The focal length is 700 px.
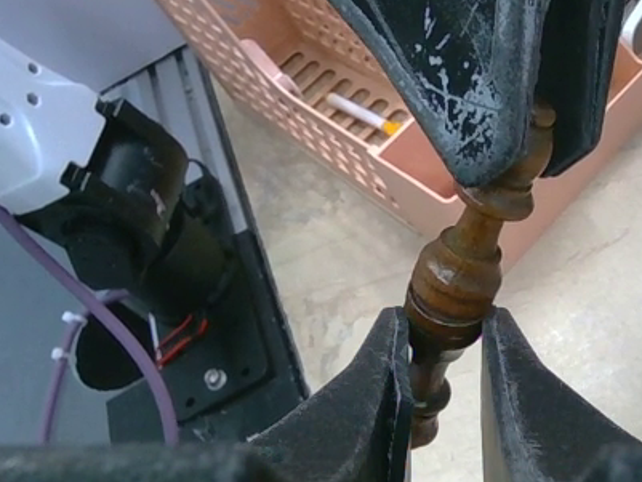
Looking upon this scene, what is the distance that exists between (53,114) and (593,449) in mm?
361

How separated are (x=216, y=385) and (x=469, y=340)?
0.342 metres

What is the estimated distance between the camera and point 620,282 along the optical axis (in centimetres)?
37.5

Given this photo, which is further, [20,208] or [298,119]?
[298,119]

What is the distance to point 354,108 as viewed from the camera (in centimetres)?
54.1

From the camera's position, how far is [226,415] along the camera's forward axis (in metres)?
0.446

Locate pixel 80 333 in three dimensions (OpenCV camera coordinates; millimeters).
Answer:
(-169, 67, 542)

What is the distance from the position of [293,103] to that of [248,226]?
114mm

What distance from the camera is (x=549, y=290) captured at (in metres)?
0.395

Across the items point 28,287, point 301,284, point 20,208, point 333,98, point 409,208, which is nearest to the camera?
point 20,208

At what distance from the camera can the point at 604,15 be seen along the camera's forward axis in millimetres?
112

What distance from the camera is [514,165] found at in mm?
117

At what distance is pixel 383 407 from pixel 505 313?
50 mm

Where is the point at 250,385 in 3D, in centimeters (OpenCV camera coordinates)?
(-4.1, 8.9, 44.4)

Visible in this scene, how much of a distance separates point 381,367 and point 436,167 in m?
0.327

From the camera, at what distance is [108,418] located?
48.5 cm

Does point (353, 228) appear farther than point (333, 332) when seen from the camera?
Yes

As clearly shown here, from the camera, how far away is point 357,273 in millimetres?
468

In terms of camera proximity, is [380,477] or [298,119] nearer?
[380,477]

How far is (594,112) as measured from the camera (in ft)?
0.385

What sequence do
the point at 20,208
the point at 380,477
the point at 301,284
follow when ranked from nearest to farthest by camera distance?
1. the point at 380,477
2. the point at 20,208
3. the point at 301,284

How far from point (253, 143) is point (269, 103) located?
0.066 meters

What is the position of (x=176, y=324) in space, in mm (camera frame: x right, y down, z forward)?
(-93, 56, 491)
